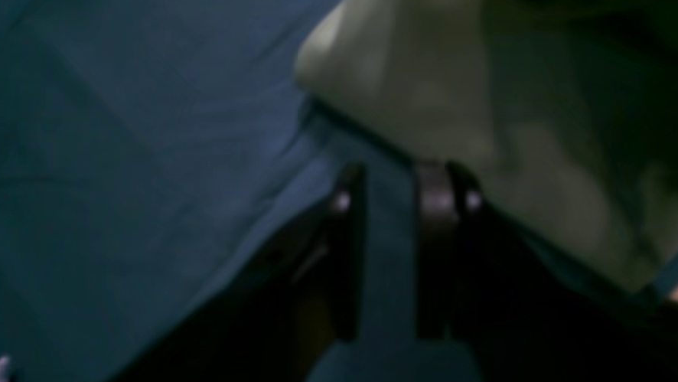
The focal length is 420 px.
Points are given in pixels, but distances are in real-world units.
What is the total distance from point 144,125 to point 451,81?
0.592 ft

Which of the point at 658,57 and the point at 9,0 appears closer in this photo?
the point at 658,57

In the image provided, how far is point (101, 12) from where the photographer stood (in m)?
0.289

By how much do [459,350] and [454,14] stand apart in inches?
6.14

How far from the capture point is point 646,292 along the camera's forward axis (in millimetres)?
148

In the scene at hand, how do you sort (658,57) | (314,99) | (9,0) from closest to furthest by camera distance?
(658,57) → (314,99) → (9,0)

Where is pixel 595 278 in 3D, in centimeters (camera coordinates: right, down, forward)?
(10.7, 3.6, 15.8)

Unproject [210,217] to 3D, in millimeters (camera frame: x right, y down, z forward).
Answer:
(-69, 15, 242)

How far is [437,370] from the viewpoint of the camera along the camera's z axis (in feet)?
0.597

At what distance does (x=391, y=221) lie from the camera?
20.0 cm

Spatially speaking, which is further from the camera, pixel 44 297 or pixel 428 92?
pixel 44 297

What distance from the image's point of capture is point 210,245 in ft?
0.786

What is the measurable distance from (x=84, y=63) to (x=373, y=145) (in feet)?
0.648

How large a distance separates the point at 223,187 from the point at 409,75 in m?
0.117

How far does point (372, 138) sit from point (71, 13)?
0.723 ft

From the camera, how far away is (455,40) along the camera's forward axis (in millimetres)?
193

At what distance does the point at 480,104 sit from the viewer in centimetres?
18.5

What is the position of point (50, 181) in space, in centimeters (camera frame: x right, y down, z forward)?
(-17.7, -0.5, 29.1)

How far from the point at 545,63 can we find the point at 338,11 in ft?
0.351

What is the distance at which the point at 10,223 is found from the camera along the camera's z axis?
11.85 inches

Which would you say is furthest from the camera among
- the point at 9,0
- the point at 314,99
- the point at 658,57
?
the point at 9,0

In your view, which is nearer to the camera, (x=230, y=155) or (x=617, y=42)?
(x=617, y=42)

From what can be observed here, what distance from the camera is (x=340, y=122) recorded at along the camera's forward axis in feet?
0.712
